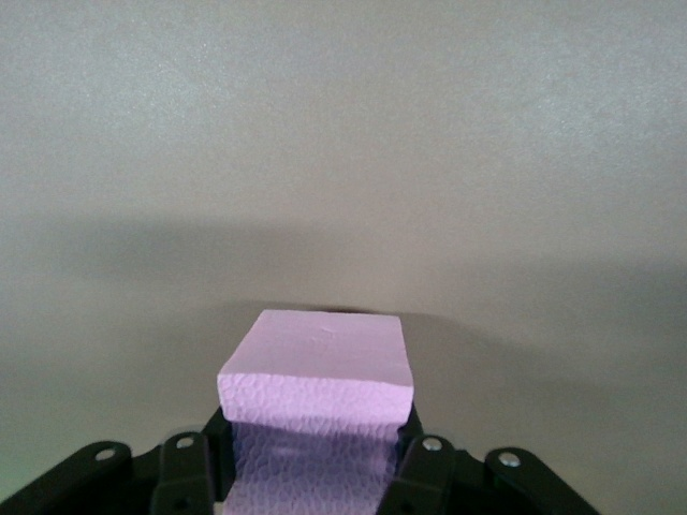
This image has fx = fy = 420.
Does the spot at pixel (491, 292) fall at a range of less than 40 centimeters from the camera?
Yes.
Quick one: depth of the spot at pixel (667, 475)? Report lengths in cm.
20.8 centimeters.
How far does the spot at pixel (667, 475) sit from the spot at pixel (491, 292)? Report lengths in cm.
13.1 centimeters.
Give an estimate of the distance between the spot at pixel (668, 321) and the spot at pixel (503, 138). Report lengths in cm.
11.5 centimeters.
